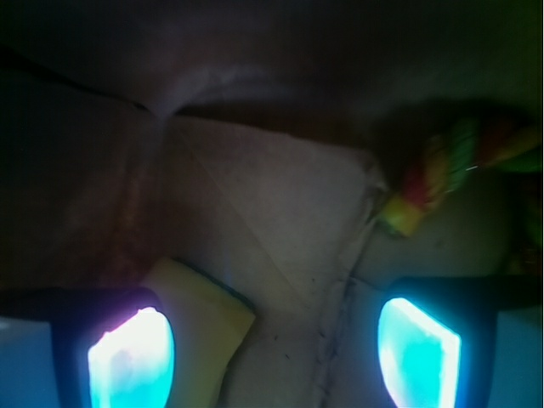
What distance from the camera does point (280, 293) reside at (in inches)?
4.87

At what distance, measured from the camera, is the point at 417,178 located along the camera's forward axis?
99mm

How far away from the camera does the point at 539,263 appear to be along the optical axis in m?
0.095

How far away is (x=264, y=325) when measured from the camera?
0.410 ft

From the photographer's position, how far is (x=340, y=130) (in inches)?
4.56

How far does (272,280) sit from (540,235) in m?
0.106

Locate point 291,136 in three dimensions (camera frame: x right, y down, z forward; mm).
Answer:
(15, -31, 123)

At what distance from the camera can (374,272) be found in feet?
0.382

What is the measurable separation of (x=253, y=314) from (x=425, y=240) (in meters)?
0.080

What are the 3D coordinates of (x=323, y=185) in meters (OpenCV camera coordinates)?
(0.028, -0.009, 0.120)

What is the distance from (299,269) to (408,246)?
0.151 ft

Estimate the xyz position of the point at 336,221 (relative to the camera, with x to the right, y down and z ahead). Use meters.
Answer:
(0.033, 0.006, 0.119)

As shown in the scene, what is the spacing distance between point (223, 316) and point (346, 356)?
0.056 metres

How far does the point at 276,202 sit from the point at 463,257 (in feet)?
0.265

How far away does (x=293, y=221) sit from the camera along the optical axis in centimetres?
12.3

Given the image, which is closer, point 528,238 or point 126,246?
point 528,238

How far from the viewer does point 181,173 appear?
13.3 centimetres

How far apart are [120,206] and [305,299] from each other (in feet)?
0.323

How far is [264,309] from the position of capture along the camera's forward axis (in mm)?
125
